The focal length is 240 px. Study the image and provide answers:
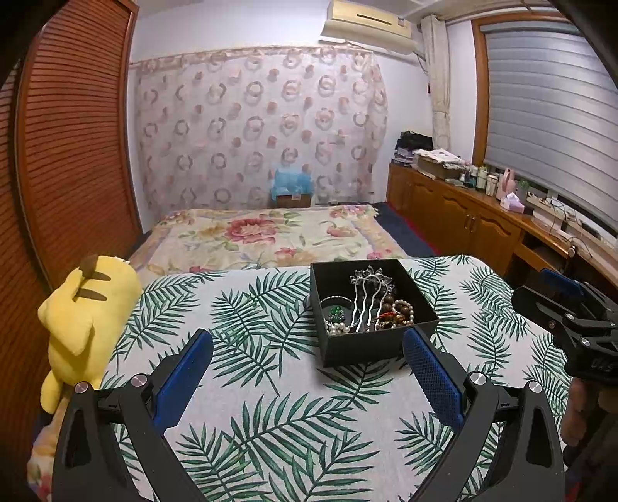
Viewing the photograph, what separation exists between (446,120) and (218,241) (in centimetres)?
212.8

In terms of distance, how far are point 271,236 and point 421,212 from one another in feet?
4.316

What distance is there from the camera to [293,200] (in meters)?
1.913

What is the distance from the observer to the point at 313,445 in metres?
0.167

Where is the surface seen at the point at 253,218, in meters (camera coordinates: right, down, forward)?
(-0.315, -0.251, 1.313)

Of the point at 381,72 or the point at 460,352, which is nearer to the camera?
the point at 460,352

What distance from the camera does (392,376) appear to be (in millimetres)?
229

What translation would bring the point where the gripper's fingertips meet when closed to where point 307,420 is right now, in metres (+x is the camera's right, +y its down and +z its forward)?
(-0.001, 0.114, 0.059)

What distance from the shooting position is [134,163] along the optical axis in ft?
5.175

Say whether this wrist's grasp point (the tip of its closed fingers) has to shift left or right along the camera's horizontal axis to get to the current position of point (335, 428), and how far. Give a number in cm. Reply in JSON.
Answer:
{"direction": "right", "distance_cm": 2.5}

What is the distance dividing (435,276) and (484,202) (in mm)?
1201

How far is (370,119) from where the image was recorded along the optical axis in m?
1.848

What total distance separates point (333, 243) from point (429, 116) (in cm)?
197.9

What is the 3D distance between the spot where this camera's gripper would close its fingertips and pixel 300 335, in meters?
0.160

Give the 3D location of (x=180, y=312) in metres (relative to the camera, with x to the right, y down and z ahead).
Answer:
(-0.185, 0.072, 0.302)

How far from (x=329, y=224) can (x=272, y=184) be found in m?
1.015

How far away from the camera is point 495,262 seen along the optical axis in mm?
1090

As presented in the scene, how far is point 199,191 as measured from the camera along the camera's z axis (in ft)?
6.298

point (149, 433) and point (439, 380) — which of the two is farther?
point (439, 380)

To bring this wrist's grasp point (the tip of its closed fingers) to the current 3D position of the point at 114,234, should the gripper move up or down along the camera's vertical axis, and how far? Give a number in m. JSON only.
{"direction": "up", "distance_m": 0.167}

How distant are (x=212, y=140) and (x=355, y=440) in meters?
2.149

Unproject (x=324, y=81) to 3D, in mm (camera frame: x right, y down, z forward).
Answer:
(140, -1582, 1631)

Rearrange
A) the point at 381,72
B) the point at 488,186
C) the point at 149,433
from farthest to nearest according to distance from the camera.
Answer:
the point at 381,72
the point at 488,186
the point at 149,433

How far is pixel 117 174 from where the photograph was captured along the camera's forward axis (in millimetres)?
814

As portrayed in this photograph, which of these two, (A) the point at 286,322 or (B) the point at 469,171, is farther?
(B) the point at 469,171

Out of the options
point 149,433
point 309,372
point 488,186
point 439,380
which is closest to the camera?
point 149,433

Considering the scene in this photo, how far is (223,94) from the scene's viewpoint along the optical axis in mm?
1531
